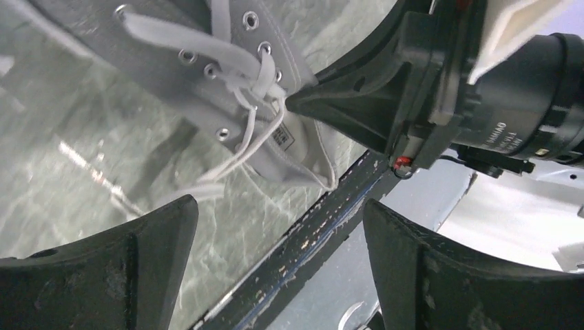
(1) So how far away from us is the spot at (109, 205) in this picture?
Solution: 7.4in
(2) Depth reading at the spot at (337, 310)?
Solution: 21.6in
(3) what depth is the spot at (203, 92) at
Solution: 6.2in
